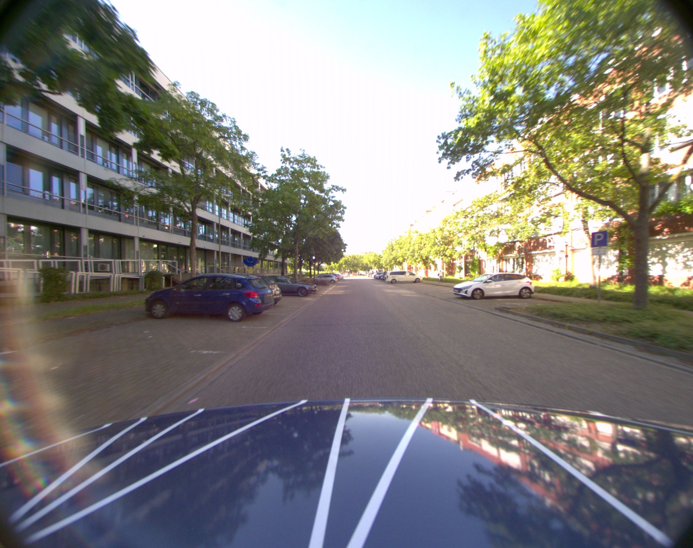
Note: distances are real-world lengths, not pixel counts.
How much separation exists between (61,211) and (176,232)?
11.2 meters

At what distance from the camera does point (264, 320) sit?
8.73 metres

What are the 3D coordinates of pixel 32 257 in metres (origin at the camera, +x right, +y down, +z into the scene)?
(-16.99, -1.04, 13.11)

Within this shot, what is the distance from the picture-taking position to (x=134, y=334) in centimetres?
646

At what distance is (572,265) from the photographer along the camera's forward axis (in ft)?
64.6

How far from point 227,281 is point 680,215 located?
74.8 feet

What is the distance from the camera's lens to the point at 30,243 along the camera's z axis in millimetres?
13934

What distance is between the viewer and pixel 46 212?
13678 mm

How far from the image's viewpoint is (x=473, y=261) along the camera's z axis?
111 ft

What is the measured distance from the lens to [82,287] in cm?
1365

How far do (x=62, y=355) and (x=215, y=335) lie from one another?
2.73 m

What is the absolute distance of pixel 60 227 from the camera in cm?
1544

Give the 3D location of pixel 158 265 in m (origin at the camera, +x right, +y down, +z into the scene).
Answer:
(-14.91, -0.89, 19.14)

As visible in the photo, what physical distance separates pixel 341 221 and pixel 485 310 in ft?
35.8

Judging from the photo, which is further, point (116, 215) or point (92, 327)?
point (116, 215)

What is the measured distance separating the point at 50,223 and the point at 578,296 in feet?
98.6

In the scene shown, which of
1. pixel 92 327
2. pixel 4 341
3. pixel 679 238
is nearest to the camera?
pixel 4 341

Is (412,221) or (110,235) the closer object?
(110,235)

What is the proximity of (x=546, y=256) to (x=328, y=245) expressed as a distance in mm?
20865

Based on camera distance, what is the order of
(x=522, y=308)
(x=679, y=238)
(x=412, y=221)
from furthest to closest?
(x=412, y=221), (x=679, y=238), (x=522, y=308)

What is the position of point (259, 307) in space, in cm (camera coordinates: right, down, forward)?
(-286, 99, 789)

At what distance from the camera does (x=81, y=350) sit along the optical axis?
5.17m

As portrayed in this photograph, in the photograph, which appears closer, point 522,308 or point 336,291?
point 522,308
